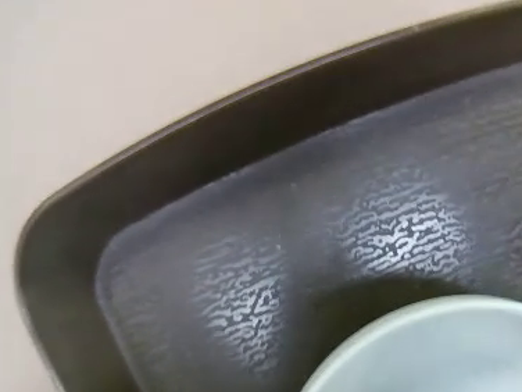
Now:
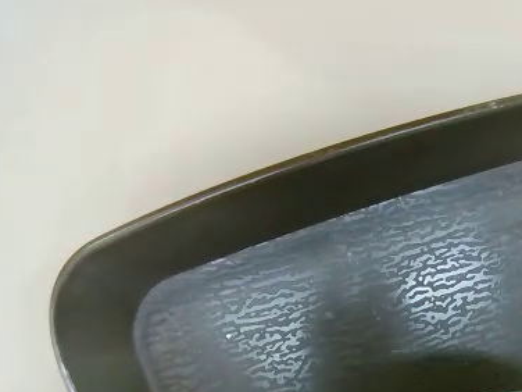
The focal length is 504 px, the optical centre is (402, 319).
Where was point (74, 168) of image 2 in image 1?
[29, 139]
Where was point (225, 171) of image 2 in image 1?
[170, 122]
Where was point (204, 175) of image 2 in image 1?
[150, 128]
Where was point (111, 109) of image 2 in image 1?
[60, 79]
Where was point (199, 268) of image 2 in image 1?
[151, 216]
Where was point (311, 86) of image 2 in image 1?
[246, 34]
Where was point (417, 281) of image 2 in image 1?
[361, 207]
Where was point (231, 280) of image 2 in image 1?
[183, 223]
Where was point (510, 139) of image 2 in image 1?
[439, 62]
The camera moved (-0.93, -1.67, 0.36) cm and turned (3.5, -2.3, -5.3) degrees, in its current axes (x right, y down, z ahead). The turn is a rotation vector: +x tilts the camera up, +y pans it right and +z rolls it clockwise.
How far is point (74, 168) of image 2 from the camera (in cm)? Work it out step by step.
In image 1: (29, 139)
Lens distortion: too large to triangulate
Depth ≈ 15.3 cm
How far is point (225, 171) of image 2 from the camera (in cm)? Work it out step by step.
In image 1: (170, 122)
Lens distortion: too large to triangulate
Depth ≈ 16.2 cm
